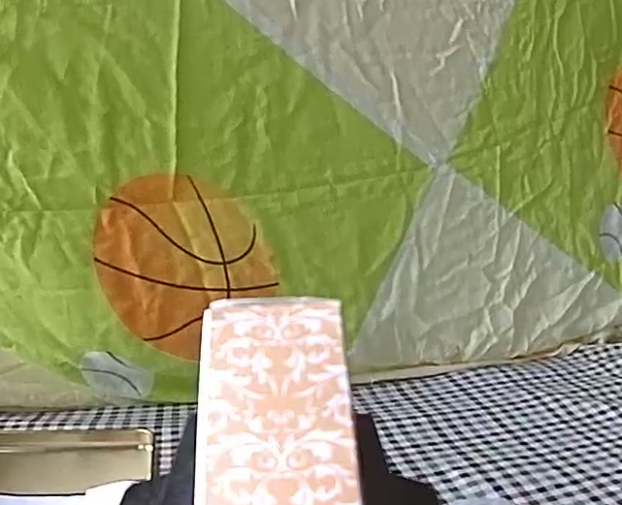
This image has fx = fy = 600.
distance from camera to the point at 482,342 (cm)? Around 58.4cm.
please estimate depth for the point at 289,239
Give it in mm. Around 507mm.
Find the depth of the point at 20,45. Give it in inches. Around 16.5in.
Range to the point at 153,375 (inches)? Around 19.4in.
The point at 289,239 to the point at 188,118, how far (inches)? Around 5.2in.
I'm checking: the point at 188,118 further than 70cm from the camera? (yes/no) No.
